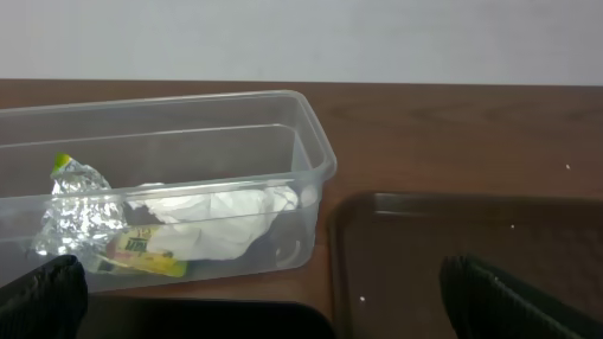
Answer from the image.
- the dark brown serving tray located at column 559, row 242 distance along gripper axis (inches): 6.9
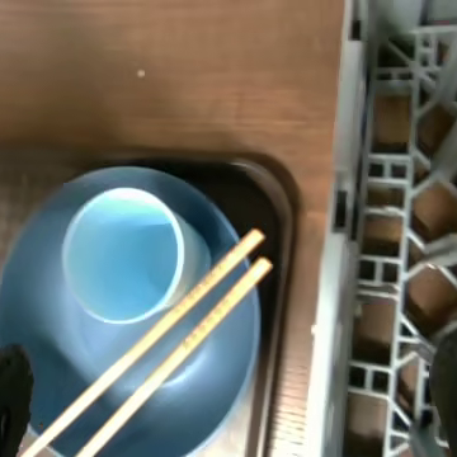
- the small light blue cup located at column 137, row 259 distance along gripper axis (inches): 7.7
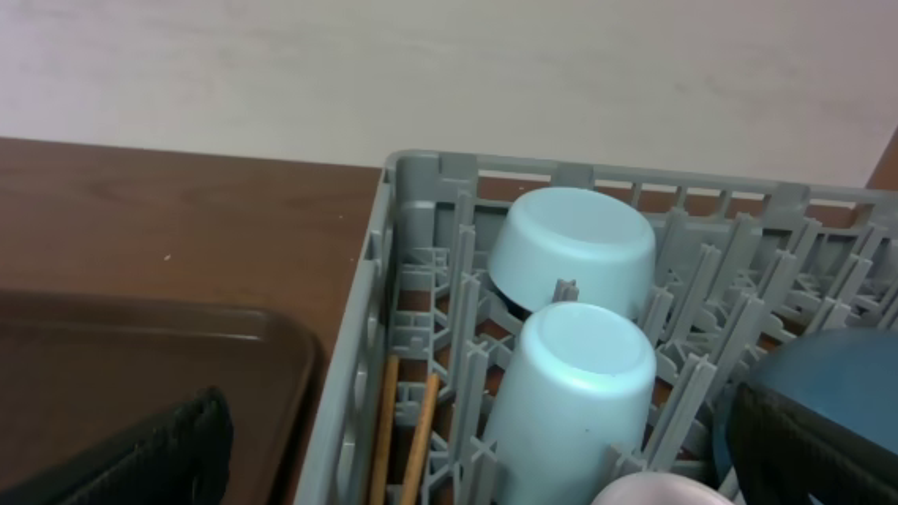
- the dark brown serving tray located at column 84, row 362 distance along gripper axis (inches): 6.9
